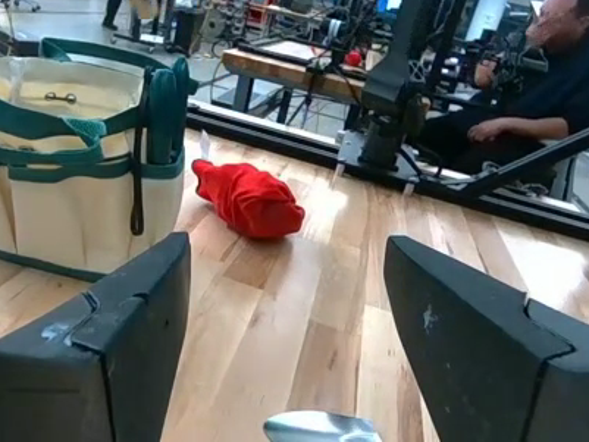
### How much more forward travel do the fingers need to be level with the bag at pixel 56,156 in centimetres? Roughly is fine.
Approximately 20 centimetres.

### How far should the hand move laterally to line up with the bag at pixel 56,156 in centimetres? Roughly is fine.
14 centimetres to the left, more or less.

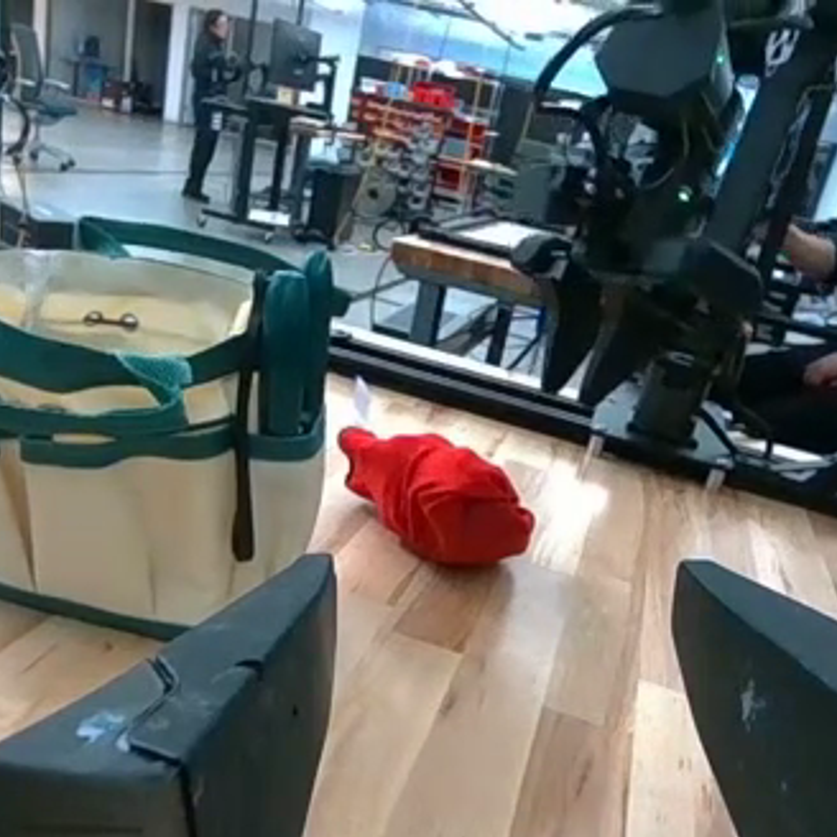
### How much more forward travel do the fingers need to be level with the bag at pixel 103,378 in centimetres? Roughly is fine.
Approximately 20 centimetres.

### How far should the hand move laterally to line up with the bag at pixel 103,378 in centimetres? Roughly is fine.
13 centimetres to the left, more or less.

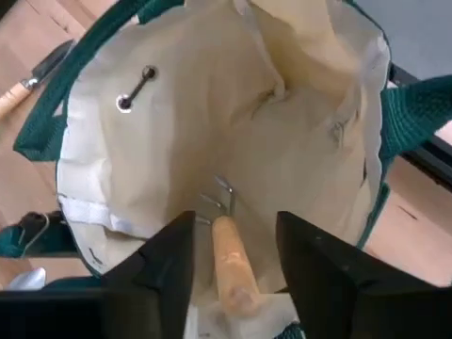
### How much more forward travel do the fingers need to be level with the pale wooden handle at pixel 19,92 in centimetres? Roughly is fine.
Approximately 28 centimetres.

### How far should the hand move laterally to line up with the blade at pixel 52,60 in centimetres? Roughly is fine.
21 centimetres to the left, more or less.

